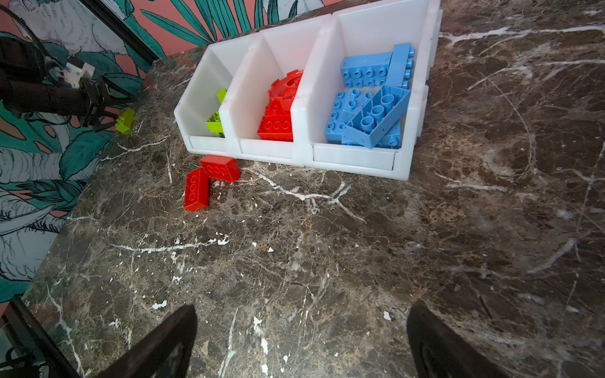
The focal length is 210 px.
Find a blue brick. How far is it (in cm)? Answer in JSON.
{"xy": [364, 70], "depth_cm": 28.1}
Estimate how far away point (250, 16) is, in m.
0.520
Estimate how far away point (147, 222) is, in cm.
40.8
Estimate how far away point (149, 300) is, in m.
0.334
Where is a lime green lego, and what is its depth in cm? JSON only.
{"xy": [127, 114], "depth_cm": 60.1}
